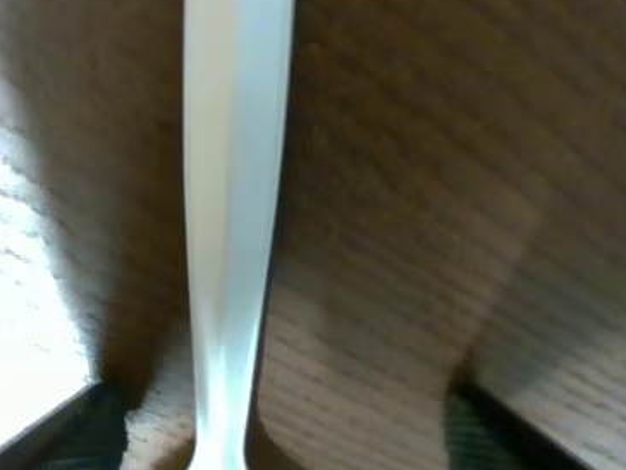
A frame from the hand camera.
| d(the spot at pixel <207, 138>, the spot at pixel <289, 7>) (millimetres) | 18 |
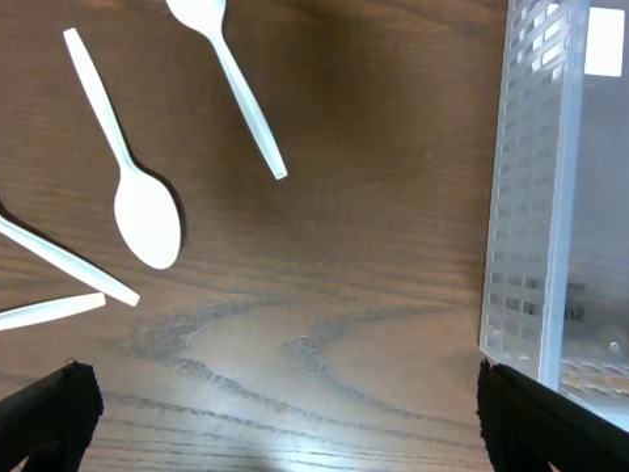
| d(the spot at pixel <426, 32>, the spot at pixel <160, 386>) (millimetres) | 293 |
